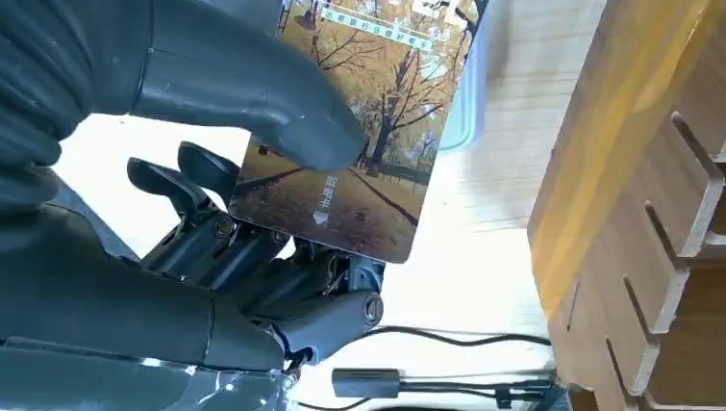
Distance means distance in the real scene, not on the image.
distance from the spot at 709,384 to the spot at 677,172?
approximately 7.2cm

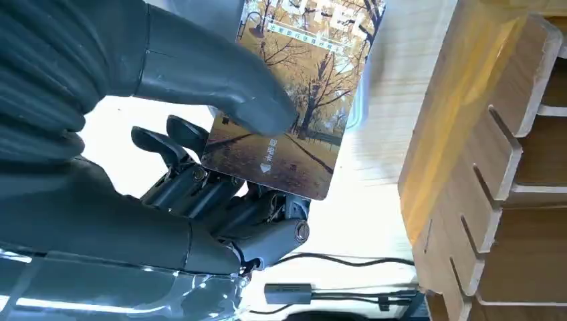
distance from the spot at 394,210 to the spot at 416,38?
approximately 17.2cm

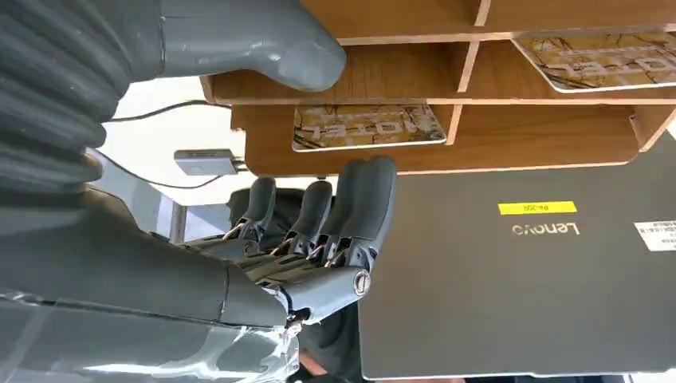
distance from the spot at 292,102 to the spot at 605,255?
approximately 33.3cm

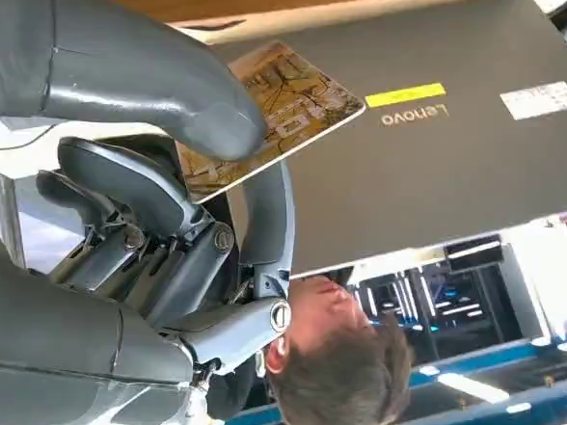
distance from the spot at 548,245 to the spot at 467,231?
approximately 485.3cm

